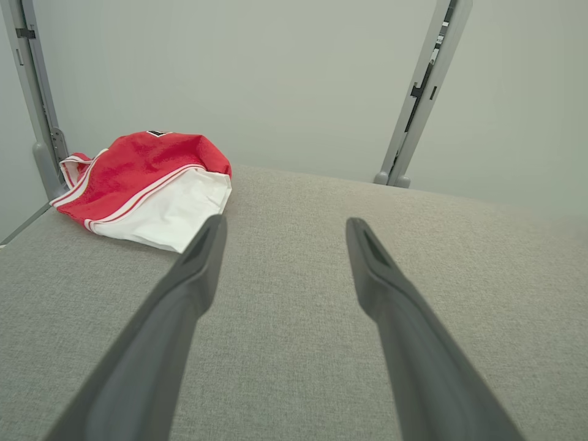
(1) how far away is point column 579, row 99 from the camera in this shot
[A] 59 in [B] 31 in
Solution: [B] 31 in
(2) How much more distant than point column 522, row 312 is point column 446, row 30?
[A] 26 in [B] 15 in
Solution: [B] 15 in
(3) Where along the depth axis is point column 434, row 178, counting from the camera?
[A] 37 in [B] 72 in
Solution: [A] 37 in
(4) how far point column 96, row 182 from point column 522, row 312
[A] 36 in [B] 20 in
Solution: [B] 20 in
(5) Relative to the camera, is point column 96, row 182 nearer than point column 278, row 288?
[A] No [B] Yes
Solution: [A] No
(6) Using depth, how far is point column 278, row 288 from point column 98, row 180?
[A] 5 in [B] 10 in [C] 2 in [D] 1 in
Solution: [B] 10 in
